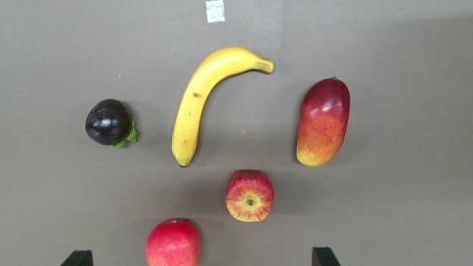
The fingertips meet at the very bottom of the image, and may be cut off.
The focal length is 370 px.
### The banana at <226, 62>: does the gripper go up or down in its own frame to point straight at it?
up

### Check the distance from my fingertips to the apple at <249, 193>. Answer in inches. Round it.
13

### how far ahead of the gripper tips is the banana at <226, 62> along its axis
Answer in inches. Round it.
13

